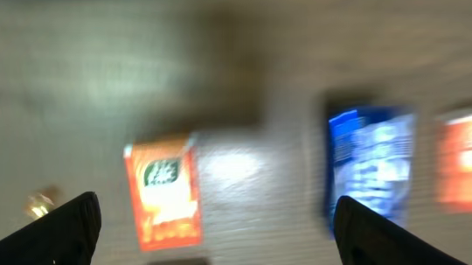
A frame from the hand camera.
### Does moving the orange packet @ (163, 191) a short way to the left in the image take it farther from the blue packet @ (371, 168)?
Yes.

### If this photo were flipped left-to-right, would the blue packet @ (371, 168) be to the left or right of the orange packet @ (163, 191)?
Left.

